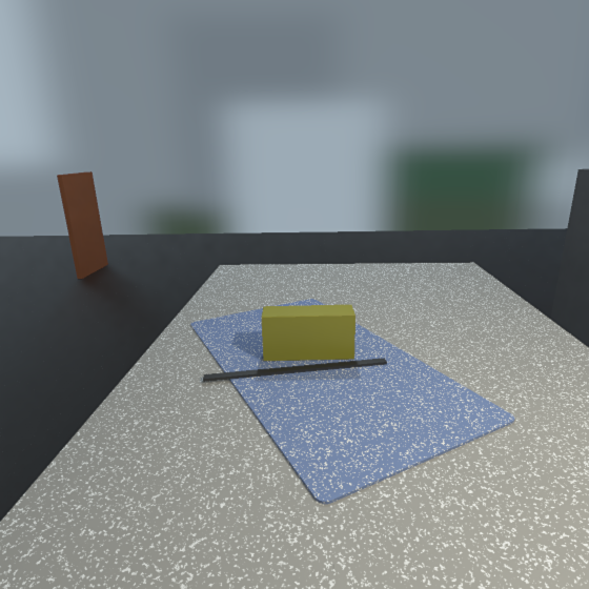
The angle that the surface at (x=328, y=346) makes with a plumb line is 0 degrees.
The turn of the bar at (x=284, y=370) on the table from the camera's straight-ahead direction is 82 degrees.
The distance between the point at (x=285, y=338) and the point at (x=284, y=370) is 3.8cm.
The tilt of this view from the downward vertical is 71 degrees.
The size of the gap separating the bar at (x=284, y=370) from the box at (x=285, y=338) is 0.8cm.
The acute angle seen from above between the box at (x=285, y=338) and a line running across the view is 0 degrees.
